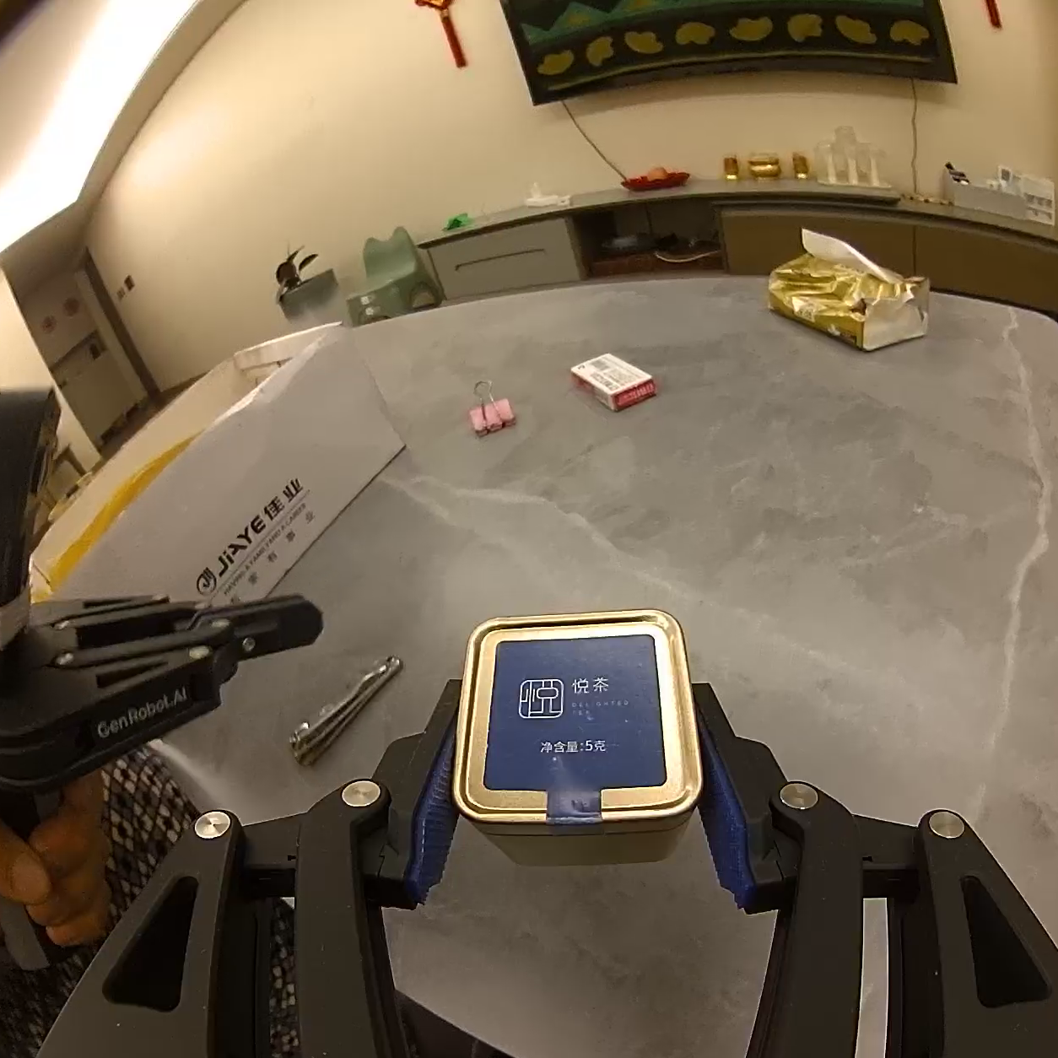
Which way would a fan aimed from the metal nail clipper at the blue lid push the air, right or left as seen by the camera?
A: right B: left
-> A
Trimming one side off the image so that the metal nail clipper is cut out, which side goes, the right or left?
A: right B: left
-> B
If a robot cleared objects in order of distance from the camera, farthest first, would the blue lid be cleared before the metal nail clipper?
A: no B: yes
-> A
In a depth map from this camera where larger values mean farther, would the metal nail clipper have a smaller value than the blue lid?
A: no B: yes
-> A
